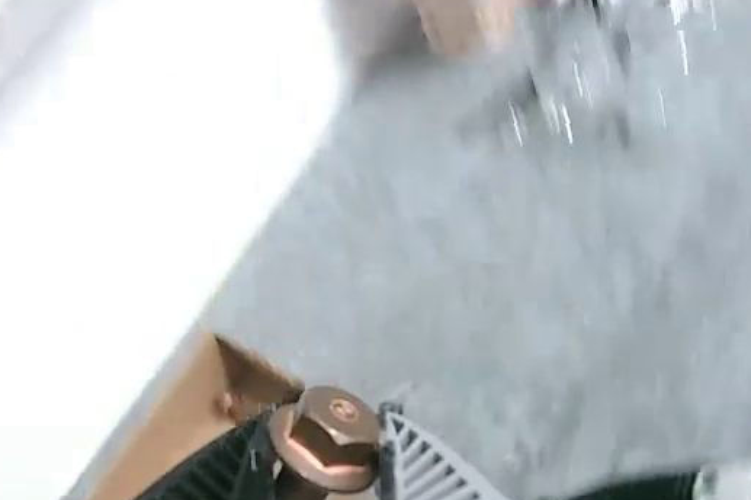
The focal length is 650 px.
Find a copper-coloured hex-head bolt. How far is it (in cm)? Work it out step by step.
Position in the image: (326, 435)
Edges: (270, 434), (378, 443)
Apparent size = √((378 − 270)² + (443 − 434)²) = 108 px
Physical size ≈ 2.0 cm
Distance from the camera = focal length × physical size / apparent size = 650 × 2.0 / 108 = 12.0 cm
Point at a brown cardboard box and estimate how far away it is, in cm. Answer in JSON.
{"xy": [186, 419], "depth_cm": 47.7}
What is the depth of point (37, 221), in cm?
44.0
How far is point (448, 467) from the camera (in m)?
0.11
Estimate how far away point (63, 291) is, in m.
0.47
